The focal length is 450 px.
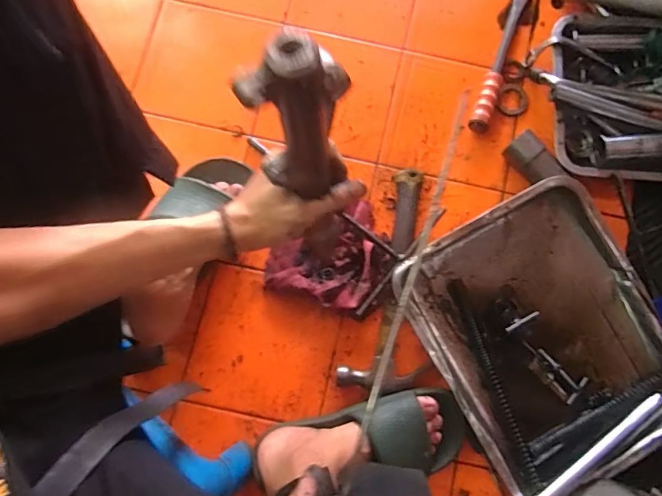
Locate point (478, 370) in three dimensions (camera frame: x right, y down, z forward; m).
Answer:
(0.211, 0.175, 0.616)

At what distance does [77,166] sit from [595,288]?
662mm

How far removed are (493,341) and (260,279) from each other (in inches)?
13.80

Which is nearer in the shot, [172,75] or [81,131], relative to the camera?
[81,131]

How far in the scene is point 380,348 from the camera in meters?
0.633

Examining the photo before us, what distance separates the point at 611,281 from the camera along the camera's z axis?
0.600 metres

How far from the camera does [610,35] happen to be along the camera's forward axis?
0.670m

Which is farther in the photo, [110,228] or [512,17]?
[512,17]

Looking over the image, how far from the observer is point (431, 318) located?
2.054ft

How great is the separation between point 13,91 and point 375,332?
479 mm

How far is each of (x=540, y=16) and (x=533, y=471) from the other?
2.340 feet

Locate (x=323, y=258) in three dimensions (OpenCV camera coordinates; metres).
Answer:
(-0.009, 0.016, 0.668)

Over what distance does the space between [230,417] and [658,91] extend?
2.716 ft

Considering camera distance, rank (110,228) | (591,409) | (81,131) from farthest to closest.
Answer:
1. (591,409)
2. (81,131)
3. (110,228)

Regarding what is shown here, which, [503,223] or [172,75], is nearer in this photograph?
[503,223]

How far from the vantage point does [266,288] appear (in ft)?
2.172

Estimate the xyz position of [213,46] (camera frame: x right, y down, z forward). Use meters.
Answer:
(-0.192, -0.334, 0.766)

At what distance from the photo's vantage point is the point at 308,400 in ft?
2.106

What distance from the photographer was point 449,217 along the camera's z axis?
0.670m

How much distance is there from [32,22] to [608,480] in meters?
0.778

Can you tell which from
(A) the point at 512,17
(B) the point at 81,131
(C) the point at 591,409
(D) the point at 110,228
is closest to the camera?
(D) the point at 110,228

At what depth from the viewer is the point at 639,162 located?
60.3 centimetres

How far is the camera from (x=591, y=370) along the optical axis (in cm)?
60.8
